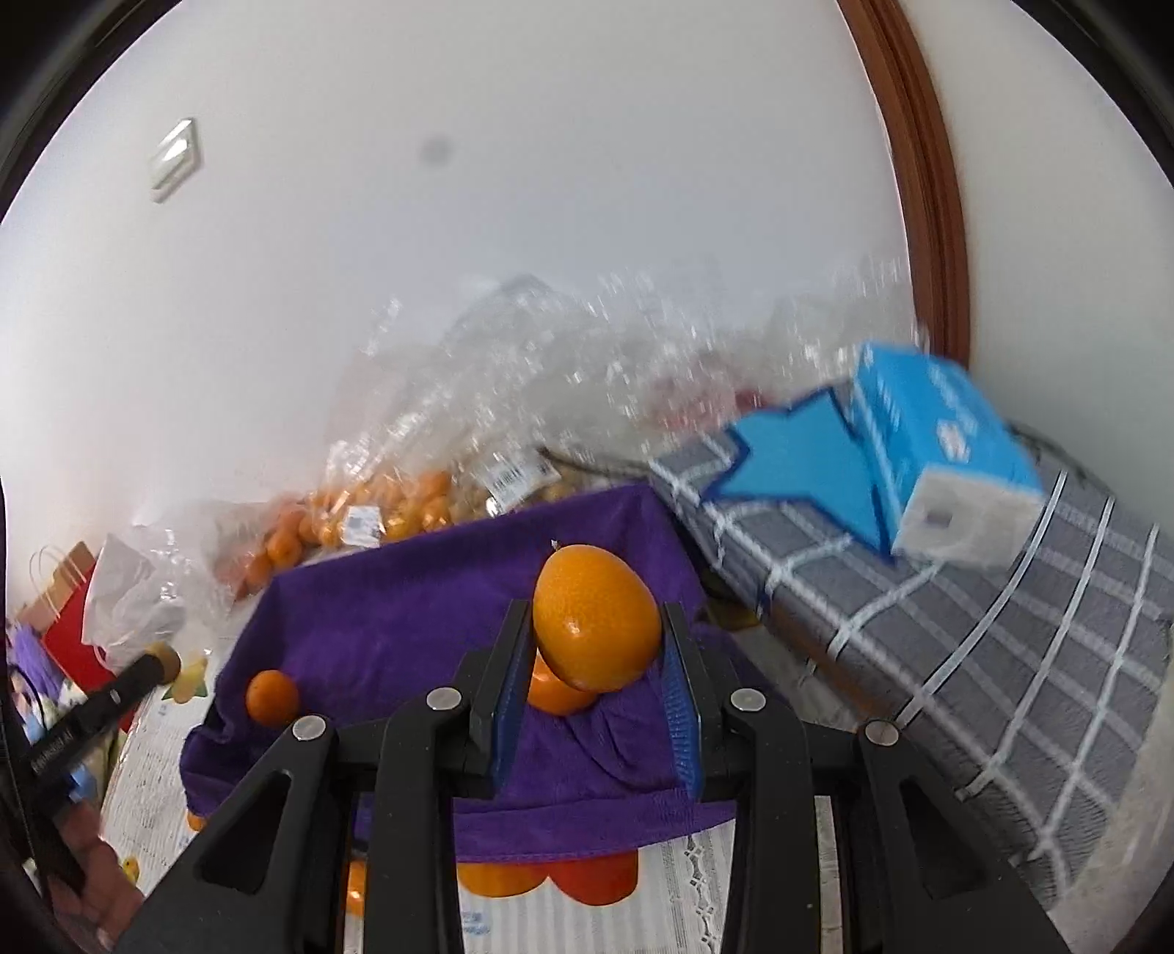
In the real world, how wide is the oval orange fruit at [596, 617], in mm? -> Somewhere near 30 mm.
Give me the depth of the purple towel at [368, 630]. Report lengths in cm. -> It's 28.5 cm away.
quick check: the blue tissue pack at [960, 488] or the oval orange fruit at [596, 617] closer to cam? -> The oval orange fruit, it seems.
